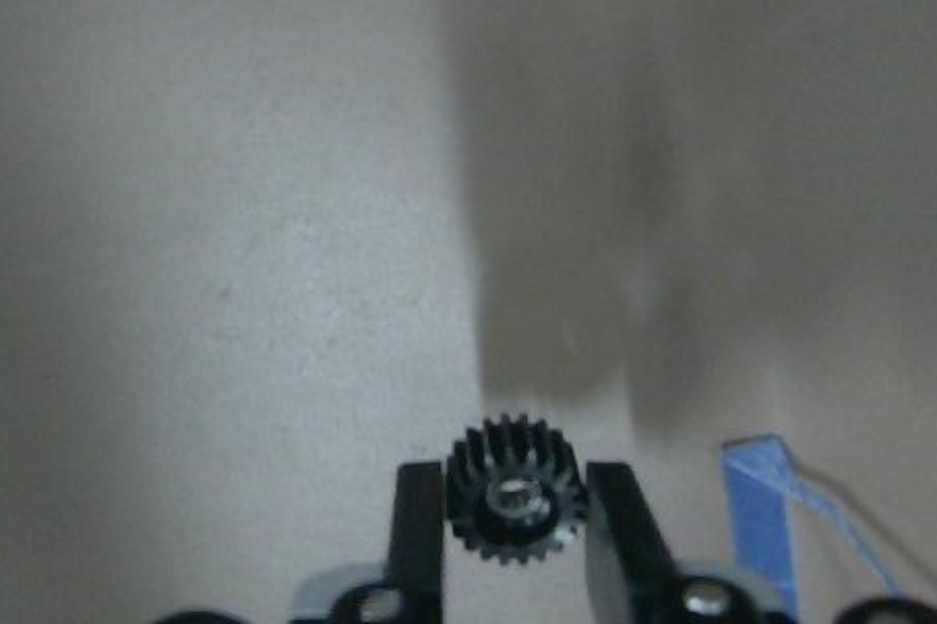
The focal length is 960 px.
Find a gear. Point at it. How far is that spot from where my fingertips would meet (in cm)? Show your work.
Where the fingertips would meet: at (513, 523), depth ≈ 16.0 cm
Gear: at (514, 482), depth ≈ 15.5 cm
Forward = object depth - fingertip depth = 15.5 - 16.0 = -0.5 cm
Right of the fingertips ≈ 0.0 cm
Down from the fingertips ≈ -0.9 cm
Distance = sqrt(forward^2 + right^2 + down^2) = sqrt((-0.5)^2 + 0.0^2 + (-0.9)^2) = 1.0 cm
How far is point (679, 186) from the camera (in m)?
0.163
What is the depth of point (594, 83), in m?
0.162
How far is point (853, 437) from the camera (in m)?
0.169
